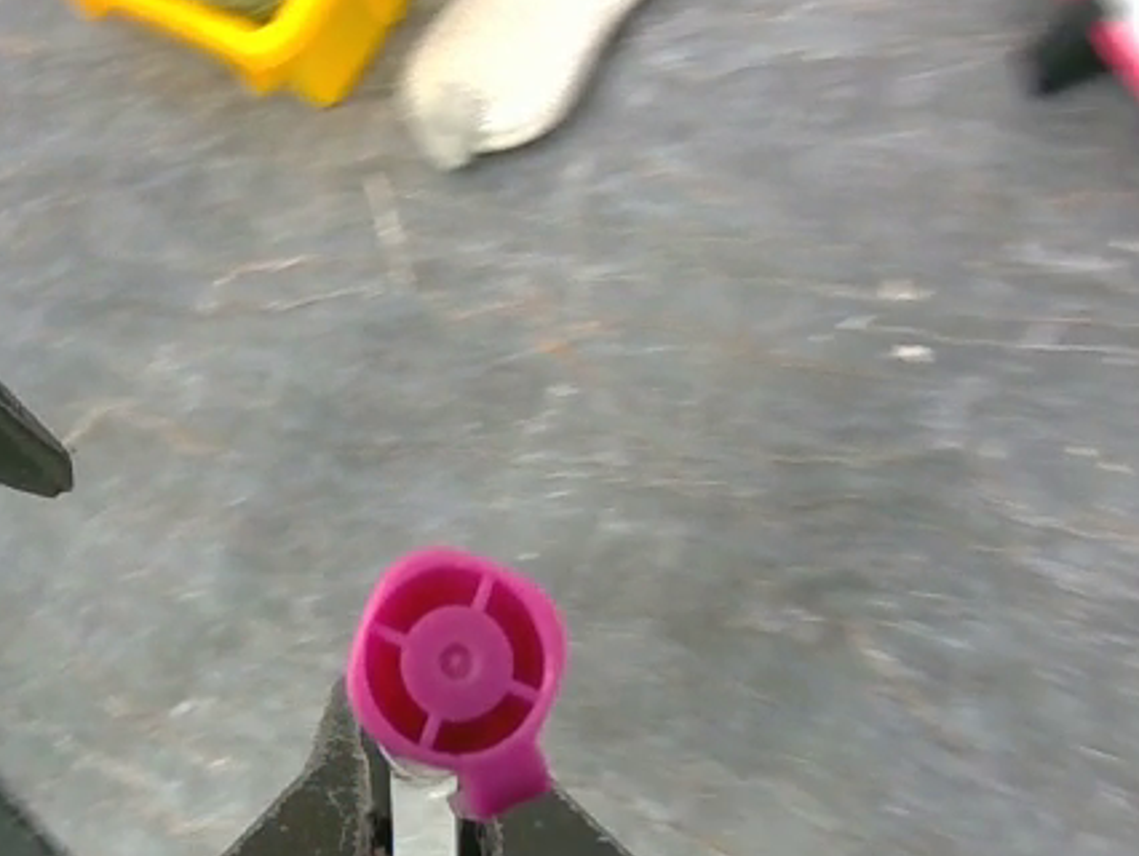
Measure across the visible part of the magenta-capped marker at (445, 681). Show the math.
Real size ≈ 1.7 cm
Opposite edges: (348, 669), (554, 696)
Size in the image = √((554 - 348)² + (696 - 669)²) = 208 px
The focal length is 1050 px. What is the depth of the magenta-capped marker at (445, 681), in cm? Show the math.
Distance = focal length × real size / size in the image = 1050 × 1.7 / 208 = 8.6 cm
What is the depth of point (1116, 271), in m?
0.35
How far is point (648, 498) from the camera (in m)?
0.39
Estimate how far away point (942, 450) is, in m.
0.35
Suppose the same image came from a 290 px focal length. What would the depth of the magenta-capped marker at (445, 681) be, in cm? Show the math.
Distance = focal length × real size / size in the image = 290 × 1.7 / 208 = 2.4 cm
